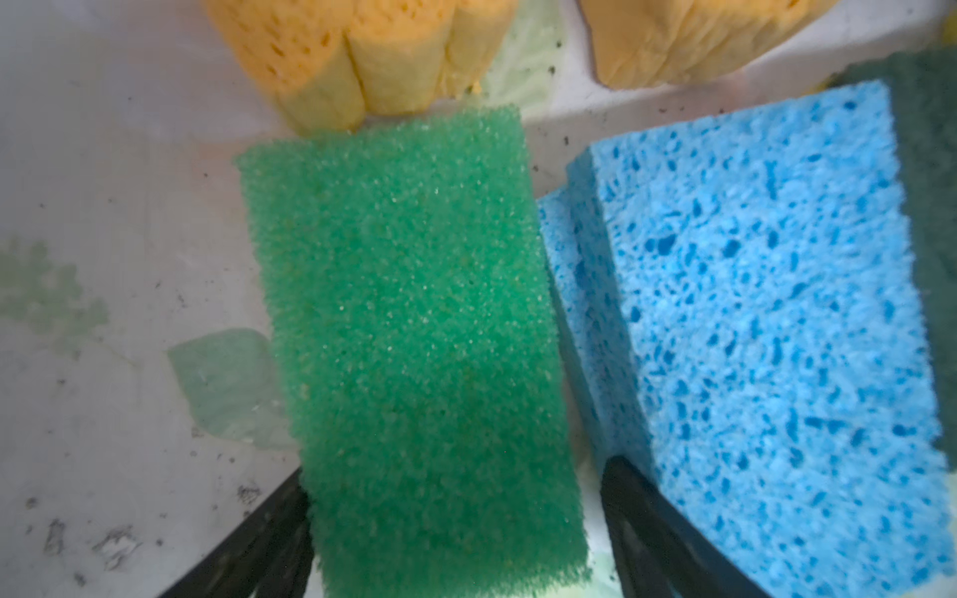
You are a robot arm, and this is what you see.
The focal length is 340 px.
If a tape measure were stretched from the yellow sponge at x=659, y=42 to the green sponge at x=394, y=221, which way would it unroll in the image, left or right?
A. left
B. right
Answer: A. left
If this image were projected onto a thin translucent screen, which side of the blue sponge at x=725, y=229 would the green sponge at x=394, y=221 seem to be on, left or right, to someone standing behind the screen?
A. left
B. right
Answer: B. right
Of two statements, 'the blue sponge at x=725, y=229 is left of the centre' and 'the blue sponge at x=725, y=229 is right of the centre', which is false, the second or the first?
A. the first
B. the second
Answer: A. the first
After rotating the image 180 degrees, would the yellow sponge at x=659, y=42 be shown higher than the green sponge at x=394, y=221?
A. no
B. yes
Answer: A. no
